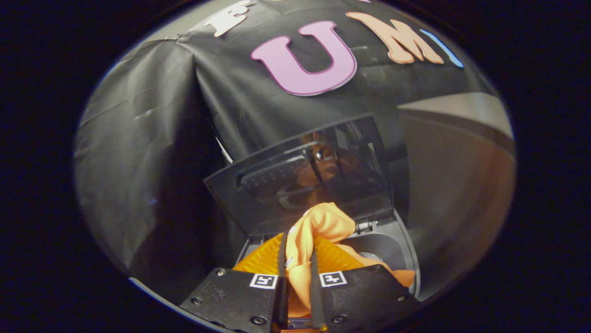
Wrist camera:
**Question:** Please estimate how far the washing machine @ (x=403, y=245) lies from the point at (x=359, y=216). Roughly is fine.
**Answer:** They're about 11 cm apart.

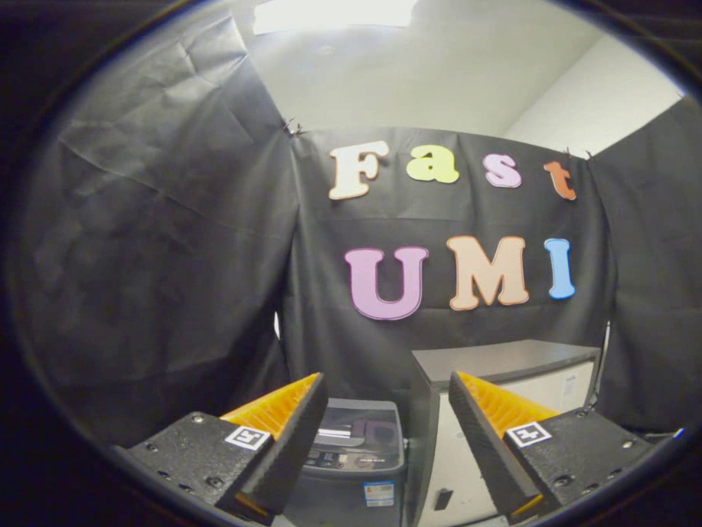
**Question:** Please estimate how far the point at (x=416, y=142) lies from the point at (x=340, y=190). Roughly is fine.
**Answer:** They're about 44 cm apart.

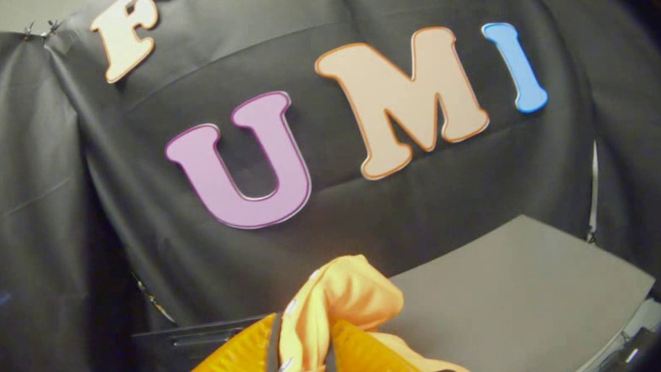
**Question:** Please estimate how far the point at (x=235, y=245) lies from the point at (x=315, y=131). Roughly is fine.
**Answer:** They're about 35 cm apart.

